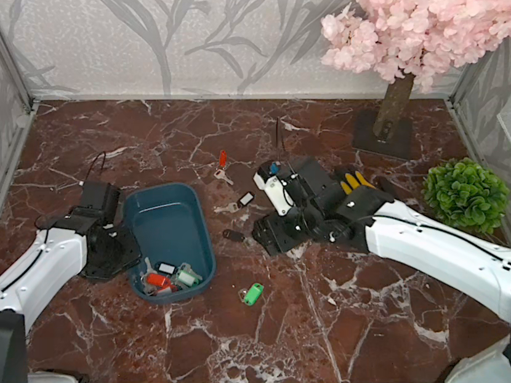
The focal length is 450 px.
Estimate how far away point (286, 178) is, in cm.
66.8
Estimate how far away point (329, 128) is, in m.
1.17
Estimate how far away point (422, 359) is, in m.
0.82
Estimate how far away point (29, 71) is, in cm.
119.7
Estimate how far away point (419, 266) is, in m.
0.54
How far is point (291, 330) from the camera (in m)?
0.85
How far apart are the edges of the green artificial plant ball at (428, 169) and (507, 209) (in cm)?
15.8
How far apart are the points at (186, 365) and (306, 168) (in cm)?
43.8
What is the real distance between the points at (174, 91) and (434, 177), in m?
0.69
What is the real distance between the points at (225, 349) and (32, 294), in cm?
44.4
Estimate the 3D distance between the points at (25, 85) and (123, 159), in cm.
36.3
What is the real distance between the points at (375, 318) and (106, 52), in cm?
86.8
